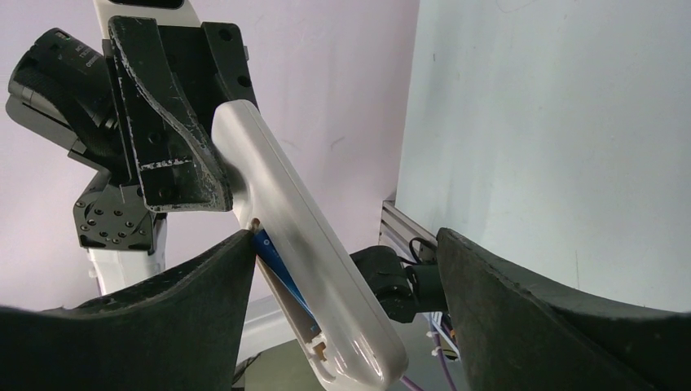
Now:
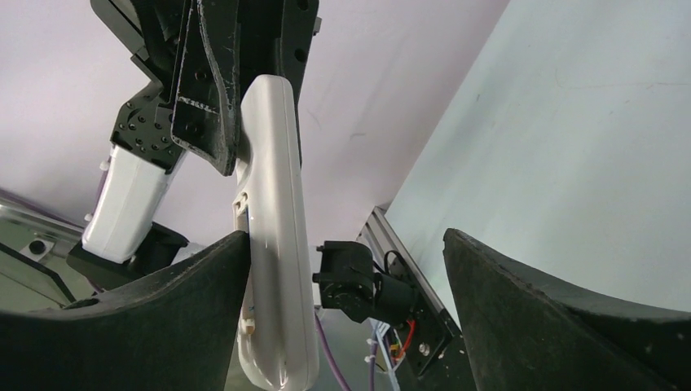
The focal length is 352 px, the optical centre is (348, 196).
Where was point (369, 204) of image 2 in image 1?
[377, 200]
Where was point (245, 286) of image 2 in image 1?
moved
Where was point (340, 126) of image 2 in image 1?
[317, 139]
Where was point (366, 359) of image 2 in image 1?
[433, 353]
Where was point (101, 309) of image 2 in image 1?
on the gripper
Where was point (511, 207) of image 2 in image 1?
[508, 149]
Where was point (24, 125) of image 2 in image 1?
[30, 263]
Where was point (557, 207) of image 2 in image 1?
[553, 131]
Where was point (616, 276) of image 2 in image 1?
[641, 178]
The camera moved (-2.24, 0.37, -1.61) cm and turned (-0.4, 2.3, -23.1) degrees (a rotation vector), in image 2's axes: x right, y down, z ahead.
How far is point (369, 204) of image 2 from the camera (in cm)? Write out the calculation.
Same point in image 1: (377, 200)
Lens distortion: small
Corrected for the turn = (377, 200) rotated by (0.4, -2.3, 23.1) degrees = (360, 206)
Parallax in x = 360 − 369 = -9 px, too small to triangulate
Depth by eye ≈ 78.6 cm
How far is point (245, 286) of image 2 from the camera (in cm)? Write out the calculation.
Same point in image 1: it moved, so can't triangulate
Depth by eye ≈ 13.9 cm
